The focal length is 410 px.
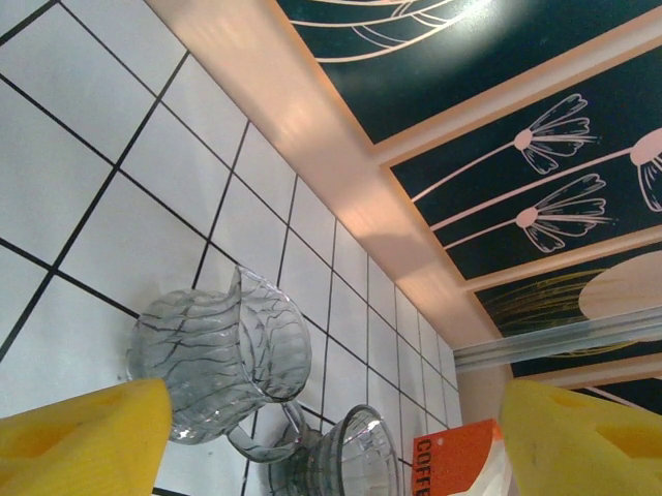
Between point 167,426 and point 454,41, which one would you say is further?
point 454,41

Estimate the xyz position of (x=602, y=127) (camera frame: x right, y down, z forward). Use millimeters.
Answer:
(333, -150, 493)

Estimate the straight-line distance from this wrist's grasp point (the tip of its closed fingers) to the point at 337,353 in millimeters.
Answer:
424

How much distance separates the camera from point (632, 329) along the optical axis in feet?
2.64

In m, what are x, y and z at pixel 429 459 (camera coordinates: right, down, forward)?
(0.140, 0.291, 0.565)

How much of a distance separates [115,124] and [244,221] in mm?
151

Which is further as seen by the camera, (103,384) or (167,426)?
(103,384)

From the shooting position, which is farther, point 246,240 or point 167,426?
point 246,240

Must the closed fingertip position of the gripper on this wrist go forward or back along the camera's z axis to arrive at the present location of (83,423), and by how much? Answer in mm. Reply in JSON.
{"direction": "back", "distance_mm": 24}

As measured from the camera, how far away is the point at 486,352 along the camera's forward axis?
0.93 metres

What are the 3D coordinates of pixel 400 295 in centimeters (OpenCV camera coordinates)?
(13.3, 8.3, 75.8)

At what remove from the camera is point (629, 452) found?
0.07 meters

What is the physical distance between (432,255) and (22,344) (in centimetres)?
58.7

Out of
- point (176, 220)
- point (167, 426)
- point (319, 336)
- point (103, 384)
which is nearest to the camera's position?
point (167, 426)

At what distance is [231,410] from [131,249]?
141 mm

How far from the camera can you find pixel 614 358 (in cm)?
80.7

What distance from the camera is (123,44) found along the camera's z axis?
0.36 m

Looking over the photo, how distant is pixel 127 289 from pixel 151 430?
233 mm

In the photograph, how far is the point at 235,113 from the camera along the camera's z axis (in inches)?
18.92

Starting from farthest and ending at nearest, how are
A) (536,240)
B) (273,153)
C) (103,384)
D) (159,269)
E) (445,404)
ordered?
1. (445,404)
2. (536,240)
3. (273,153)
4. (159,269)
5. (103,384)

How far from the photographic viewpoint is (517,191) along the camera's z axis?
57.8 centimetres

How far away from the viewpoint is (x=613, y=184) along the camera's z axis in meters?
0.56

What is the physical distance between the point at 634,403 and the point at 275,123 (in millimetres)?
809

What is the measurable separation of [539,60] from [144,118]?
40.6 centimetres

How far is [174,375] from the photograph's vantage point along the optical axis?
252 millimetres

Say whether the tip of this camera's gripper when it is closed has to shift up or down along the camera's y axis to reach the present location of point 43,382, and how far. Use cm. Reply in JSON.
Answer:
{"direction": "down", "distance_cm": 4.1}

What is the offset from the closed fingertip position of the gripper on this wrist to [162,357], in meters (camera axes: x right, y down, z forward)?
(-0.106, 0.033, 0.162)
